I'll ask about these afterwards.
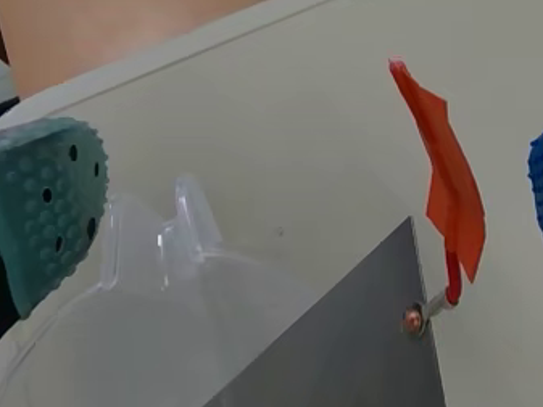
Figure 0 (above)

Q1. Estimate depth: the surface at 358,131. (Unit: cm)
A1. 30.4 centimetres

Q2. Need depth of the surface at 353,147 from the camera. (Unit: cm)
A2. 30.0 centimetres

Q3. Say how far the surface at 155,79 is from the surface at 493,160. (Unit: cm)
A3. 17.8 centimetres

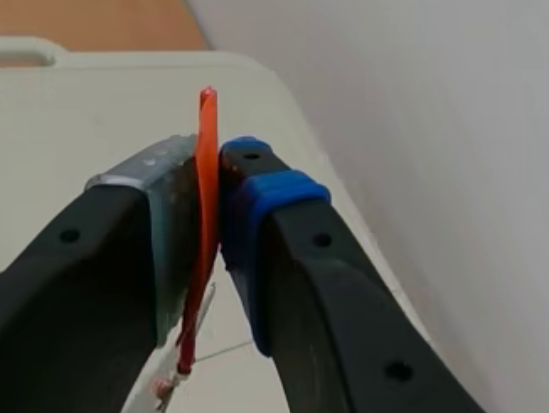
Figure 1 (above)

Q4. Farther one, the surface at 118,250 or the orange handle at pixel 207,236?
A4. The orange handle at pixel 207,236

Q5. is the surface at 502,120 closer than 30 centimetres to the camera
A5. No

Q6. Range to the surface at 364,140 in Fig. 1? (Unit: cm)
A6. 76.1 centimetres

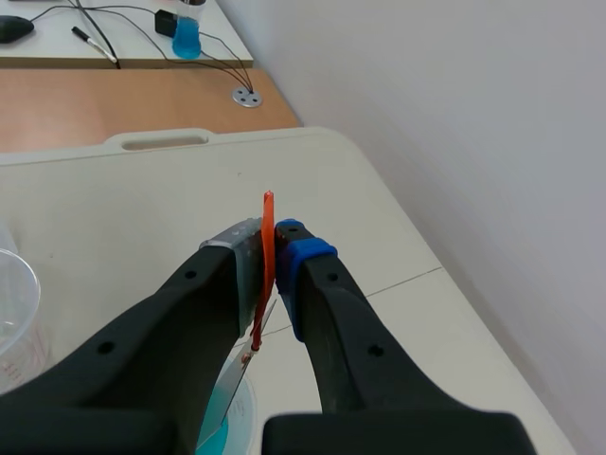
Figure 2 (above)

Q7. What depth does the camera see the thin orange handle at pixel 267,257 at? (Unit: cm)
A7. 11.9 centimetres

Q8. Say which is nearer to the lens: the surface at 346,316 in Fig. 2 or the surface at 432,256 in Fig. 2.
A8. The surface at 346,316 in Fig. 2

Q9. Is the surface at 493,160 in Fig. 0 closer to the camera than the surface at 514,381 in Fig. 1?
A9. Yes

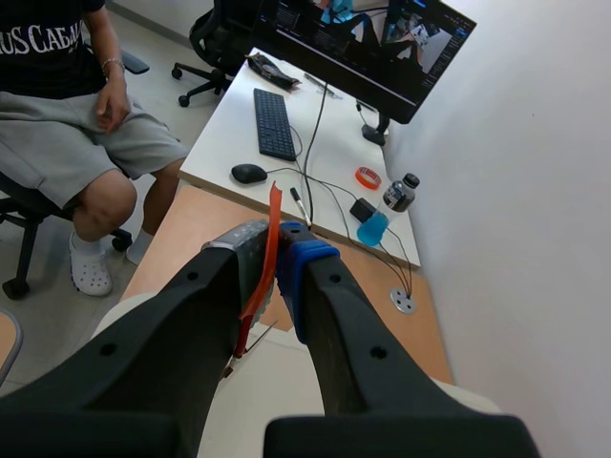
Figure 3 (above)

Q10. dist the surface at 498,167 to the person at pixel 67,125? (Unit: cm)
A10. 106.8 centimetres

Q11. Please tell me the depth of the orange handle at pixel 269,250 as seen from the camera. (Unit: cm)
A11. 11.9 centimetres

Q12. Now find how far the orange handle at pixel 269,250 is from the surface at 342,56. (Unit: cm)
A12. 121.6 centimetres

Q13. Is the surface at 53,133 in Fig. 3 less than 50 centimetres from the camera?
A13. No

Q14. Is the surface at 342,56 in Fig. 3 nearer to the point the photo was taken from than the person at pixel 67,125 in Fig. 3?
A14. No

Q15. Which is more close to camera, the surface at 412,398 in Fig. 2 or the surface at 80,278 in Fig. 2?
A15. The surface at 412,398 in Fig. 2

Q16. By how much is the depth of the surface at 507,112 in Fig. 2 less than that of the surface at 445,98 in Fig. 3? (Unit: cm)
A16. 75.8 centimetres

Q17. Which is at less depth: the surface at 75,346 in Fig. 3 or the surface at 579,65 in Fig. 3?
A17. The surface at 579,65 in Fig. 3

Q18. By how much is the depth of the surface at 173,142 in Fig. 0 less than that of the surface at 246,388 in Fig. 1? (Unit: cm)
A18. 13.9 centimetres

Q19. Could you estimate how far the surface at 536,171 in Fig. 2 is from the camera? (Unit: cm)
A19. 48.9 centimetres

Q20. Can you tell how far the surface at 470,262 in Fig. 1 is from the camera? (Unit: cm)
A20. 68.1 centimetres

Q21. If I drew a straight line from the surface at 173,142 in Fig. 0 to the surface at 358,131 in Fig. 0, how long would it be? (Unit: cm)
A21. 9.1 centimetres

